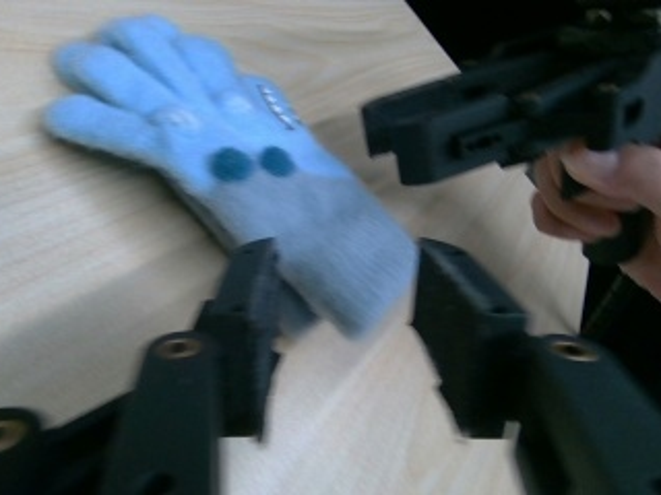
A string stretched from pixel (308, 79) to pixel (538, 347) would measure 209 mm.
The distance from the camera to pixel (13, 240) is 110 mm.
The distance from the camera to pixel (168, 124) comes out to 131 mm.
Judging by eye, pixel (538, 347) is 70 mm from the camera.
